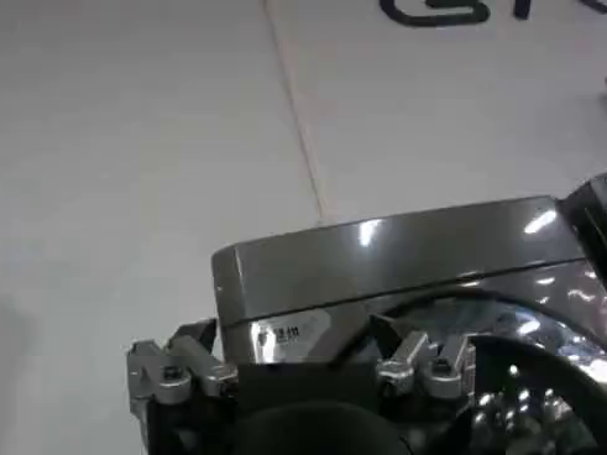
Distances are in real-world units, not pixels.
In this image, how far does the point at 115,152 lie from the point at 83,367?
81.3cm

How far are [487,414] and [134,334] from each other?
100.3 cm

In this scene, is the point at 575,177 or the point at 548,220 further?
the point at 575,177

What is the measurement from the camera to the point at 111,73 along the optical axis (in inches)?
69.38

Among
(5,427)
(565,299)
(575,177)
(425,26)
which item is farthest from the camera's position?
(425,26)

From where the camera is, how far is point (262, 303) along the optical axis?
2.070ft

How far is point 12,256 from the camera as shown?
1292 millimetres

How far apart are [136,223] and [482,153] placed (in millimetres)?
1417

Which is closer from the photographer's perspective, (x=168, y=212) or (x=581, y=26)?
(x=168, y=212)

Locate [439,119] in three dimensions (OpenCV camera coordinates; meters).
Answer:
(0.596, -0.476, 1.841)

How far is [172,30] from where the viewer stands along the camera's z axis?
6.418 feet

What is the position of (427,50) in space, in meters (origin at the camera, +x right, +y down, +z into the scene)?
(0.615, -0.887, 2.085)

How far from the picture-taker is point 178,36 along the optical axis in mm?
1934

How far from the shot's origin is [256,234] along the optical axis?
1437 mm

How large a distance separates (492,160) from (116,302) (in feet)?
5.10

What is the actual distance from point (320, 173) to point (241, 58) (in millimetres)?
739

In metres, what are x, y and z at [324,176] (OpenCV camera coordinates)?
(0.079, -0.199, 1.603)

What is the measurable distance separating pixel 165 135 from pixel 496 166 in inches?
53.71

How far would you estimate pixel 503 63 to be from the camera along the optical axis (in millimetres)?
2093

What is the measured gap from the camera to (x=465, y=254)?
692 millimetres

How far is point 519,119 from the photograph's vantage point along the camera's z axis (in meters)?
1.90

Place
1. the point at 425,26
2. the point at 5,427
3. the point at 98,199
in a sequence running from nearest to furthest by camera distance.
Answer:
1. the point at 5,427
2. the point at 98,199
3. the point at 425,26

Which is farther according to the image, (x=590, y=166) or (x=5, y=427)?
(x=590, y=166)
